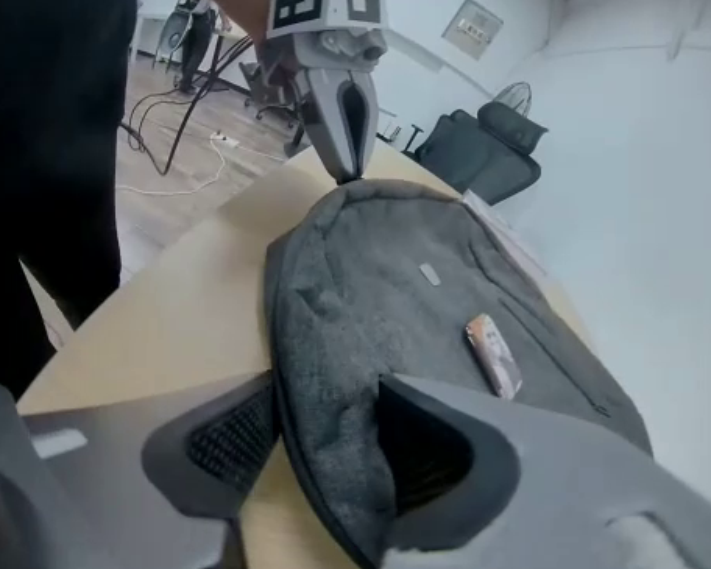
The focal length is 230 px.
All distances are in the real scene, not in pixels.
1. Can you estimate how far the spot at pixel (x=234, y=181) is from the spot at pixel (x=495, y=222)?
roughly 1470 mm
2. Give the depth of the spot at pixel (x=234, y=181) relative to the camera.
The camera is 1315 mm from the spot at pixel (x=234, y=181).
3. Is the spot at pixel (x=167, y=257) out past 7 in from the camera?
nope
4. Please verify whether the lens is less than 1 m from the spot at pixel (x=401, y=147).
nope
